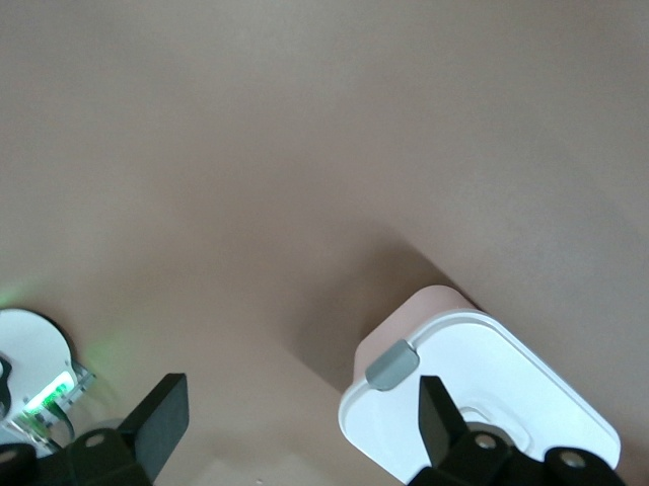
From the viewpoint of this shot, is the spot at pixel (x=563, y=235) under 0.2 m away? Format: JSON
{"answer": false}
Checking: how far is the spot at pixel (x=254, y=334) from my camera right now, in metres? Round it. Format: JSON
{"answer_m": 0.62}
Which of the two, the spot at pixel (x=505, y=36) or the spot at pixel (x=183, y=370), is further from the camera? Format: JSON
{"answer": "spot at pixel (x=183, y=370)"}
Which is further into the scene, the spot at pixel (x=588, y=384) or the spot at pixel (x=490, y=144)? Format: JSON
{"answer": "spot at pixel (x=588, y=384)"}
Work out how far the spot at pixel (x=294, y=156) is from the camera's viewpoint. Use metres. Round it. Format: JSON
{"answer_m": 0.53}
